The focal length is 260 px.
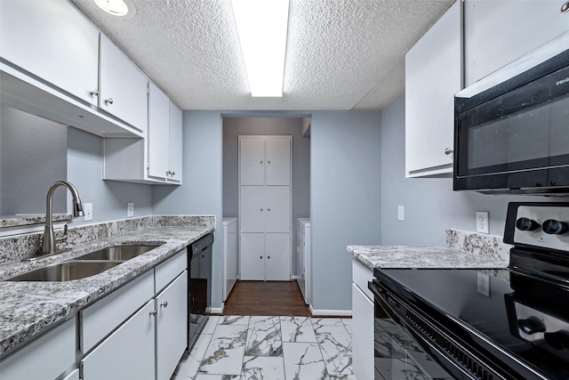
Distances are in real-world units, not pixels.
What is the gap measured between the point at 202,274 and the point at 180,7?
195 centimetres

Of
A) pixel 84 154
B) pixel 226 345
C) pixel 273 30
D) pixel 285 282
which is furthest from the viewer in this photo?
pixel 285 282

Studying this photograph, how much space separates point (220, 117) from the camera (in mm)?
2760

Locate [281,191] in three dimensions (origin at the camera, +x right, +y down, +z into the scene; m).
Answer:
(-0.05, 0.03, 3.89)

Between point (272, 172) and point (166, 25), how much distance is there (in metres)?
2.62

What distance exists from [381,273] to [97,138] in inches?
80.9

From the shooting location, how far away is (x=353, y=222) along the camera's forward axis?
274cm

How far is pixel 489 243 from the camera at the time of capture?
1.31m

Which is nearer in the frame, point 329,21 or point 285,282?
point 329,21

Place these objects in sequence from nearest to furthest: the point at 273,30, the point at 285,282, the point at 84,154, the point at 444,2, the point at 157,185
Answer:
the point at 444,2
the point at 273,30
the point at 84,154
the point at 157,185
the point at 285,282

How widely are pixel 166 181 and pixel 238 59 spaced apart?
1287 mm

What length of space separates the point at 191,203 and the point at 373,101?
211 centimetres

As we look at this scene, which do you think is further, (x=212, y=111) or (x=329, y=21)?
(x=212, y=111)

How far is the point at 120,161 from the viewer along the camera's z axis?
6.32ft

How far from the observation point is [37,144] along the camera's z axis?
58.7 inches

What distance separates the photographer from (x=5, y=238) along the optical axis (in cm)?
117

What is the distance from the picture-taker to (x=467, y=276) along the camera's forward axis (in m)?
1.02

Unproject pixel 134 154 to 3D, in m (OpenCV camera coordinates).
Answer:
(-1.12, -0.26, 1.93)

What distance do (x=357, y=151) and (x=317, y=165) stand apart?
455mm

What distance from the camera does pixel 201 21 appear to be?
1.33 m

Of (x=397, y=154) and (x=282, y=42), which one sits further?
(x=397, y=154)

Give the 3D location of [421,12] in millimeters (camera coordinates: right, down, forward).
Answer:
(669, -866, 1260)

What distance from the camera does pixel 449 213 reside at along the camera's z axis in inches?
64.8
